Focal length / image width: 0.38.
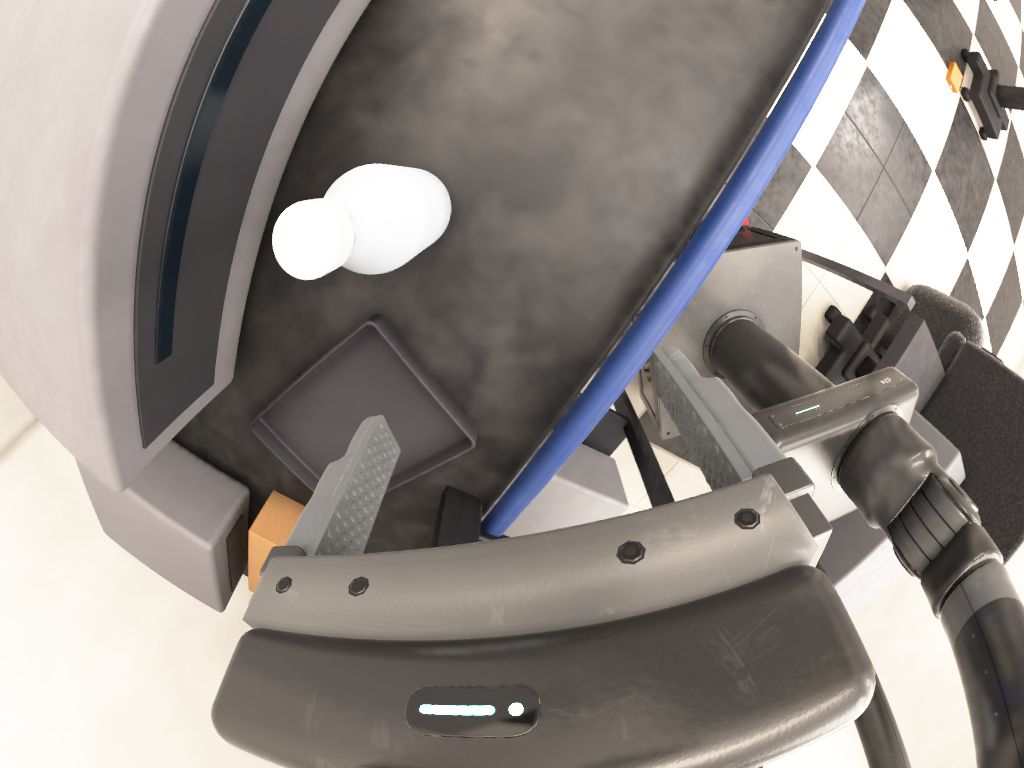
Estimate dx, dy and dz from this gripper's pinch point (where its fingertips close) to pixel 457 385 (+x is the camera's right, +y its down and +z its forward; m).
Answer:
(-0.055, -0.007, 0.222)

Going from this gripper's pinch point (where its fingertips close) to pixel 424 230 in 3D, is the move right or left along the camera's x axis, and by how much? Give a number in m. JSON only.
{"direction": "left", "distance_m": 0.054}

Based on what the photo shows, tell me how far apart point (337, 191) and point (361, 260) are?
39mm

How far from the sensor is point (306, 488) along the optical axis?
0.453m

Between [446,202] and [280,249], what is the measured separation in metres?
0.162

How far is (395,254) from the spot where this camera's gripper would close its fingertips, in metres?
0.116

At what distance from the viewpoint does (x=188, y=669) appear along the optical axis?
51.8 cm

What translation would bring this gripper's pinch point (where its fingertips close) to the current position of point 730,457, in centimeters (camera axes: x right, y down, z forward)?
(5.1, 1.0, -7.0)

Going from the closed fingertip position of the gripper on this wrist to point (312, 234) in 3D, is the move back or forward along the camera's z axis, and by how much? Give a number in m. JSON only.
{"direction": "back", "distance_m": 0.018}

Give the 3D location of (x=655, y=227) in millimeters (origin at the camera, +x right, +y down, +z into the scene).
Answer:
(122, -133, 300)

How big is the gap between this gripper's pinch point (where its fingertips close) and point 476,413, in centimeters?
24.1

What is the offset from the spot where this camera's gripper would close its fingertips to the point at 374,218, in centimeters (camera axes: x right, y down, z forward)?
(-7.0, -8.9, 1.8)

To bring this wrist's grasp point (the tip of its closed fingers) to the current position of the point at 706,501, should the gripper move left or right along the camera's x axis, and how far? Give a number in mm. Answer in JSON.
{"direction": "right", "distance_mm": 32}

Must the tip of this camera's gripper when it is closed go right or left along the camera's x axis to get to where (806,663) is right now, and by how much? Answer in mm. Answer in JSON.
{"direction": "right", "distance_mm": 35}

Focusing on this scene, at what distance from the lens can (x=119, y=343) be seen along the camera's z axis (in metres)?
0.154

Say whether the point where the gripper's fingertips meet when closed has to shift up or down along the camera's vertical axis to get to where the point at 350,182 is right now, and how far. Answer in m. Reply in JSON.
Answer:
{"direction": "up", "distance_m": 0.114}

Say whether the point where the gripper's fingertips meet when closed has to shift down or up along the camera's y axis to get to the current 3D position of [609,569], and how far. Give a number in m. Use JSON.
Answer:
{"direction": "down", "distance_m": 0.021}

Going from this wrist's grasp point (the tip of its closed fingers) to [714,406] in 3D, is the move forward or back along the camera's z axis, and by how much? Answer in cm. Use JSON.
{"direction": "back", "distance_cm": 5.3}

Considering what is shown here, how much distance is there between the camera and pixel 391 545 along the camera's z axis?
502mm

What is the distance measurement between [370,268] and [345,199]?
0.162 ft
